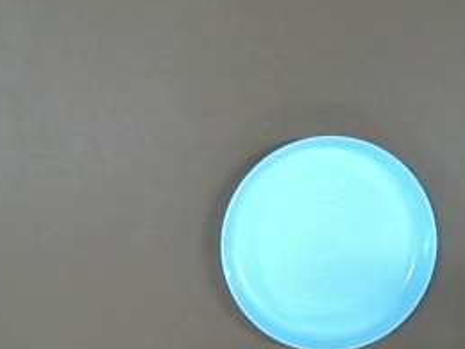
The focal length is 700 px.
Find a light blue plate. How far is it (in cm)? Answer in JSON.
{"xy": [328, 224], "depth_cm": 60.8}
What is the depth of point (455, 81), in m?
0.60
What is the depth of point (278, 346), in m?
0.62
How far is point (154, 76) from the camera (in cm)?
59.2
